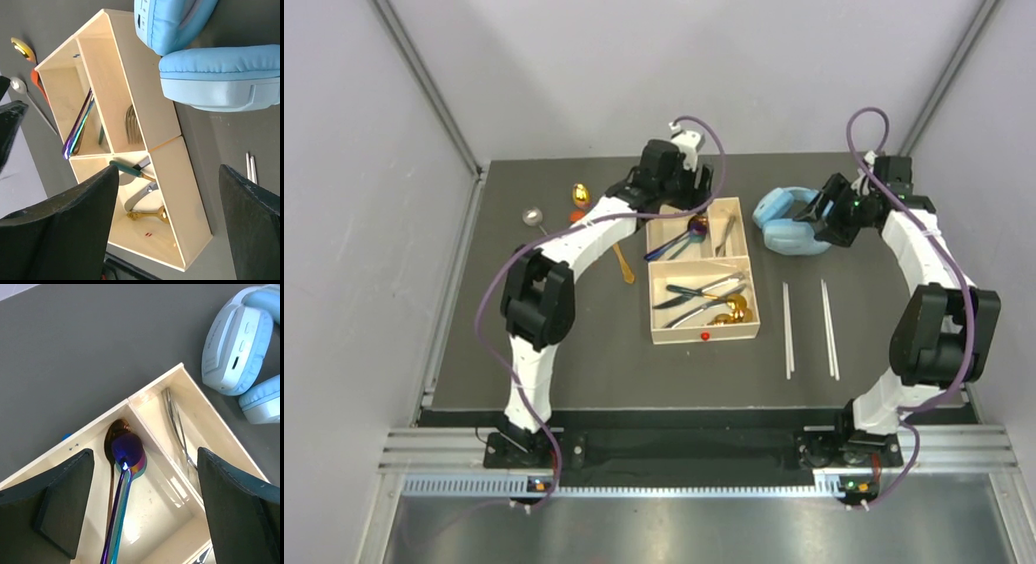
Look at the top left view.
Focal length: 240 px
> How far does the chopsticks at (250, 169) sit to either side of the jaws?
9.5 centimetres right.
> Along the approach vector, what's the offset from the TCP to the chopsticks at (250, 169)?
7.2 centimetres.
